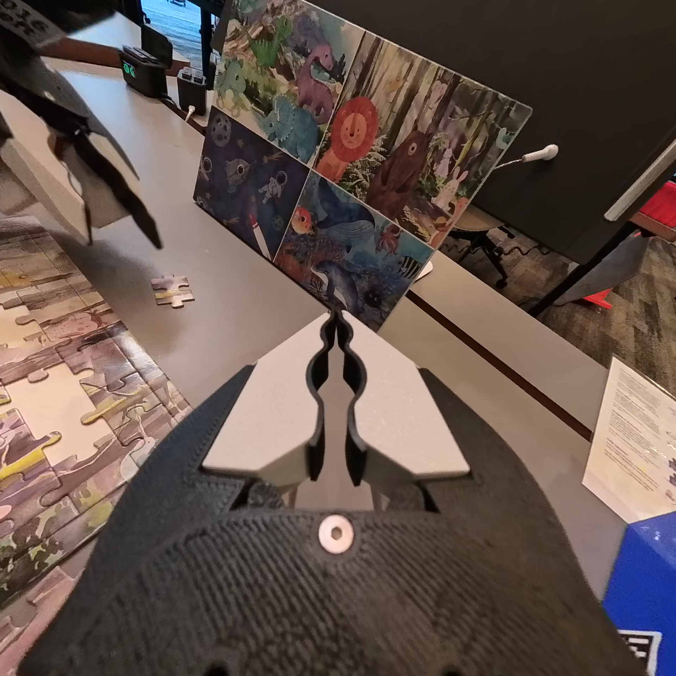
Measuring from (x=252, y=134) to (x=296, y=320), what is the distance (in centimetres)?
20.8

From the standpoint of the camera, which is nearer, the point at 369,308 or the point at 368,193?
the point at 368,193

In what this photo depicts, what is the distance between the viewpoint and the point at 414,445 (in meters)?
0.069

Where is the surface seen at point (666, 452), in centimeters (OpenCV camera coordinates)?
(39.0, 13.6, 33.7)

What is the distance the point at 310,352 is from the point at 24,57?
0.313m

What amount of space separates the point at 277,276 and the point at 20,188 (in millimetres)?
202

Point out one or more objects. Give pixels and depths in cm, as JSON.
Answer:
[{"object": "grey table", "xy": [234, 321], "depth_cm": 27.2}, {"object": "assembled puzzle", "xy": [73, 395], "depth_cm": 19.1}]

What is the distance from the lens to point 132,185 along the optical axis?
24.0cm

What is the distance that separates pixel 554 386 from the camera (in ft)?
1.170

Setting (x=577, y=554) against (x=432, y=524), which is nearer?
(x=432, y=524)

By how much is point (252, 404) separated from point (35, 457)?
180 mm

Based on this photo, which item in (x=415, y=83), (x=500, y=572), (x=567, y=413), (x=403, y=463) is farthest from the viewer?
(x=567, y=413)

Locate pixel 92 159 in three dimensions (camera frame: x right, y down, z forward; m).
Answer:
(-0.198, -0.144, 0.229)

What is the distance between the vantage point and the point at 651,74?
0.195 m

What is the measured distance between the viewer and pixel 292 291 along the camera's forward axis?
0.324m

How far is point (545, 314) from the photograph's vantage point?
1984mm

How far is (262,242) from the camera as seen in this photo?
13.39 inches

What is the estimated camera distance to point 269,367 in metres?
0.094
